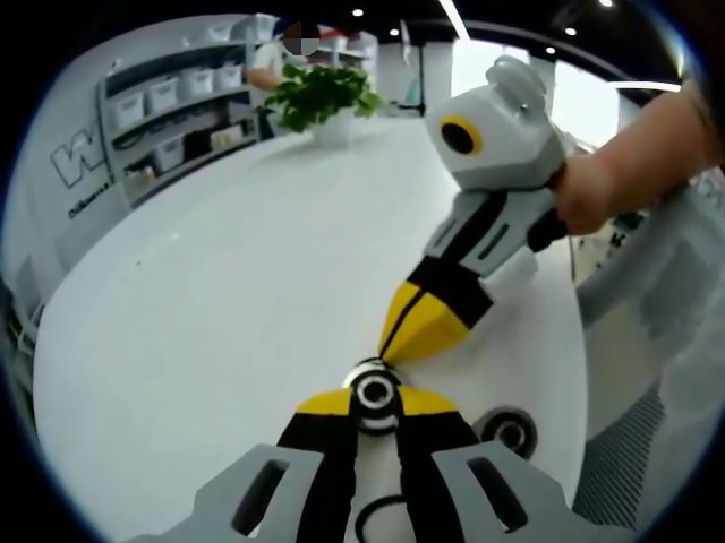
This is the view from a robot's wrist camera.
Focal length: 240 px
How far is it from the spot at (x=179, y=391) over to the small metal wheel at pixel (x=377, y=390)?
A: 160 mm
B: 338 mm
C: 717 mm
A: 160 mm
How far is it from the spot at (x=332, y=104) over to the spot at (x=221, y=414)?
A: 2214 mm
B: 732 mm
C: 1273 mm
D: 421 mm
B: 732 mm
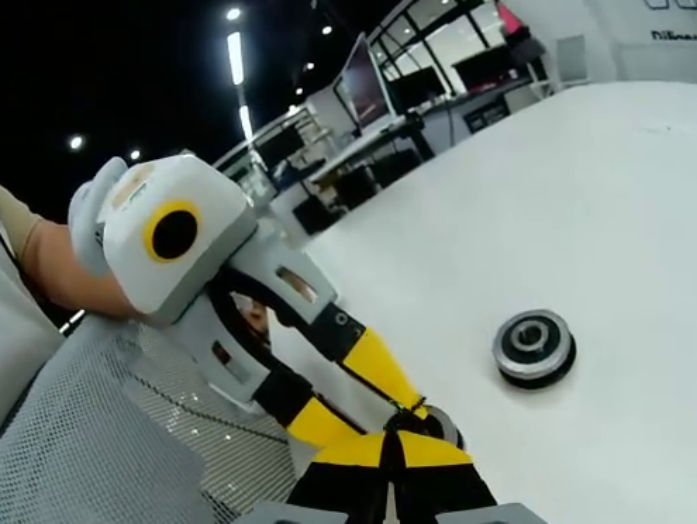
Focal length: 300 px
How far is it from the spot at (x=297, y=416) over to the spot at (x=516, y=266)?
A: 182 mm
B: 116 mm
A: 182 mm
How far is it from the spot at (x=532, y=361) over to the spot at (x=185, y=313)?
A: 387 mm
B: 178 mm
B: 178 mm
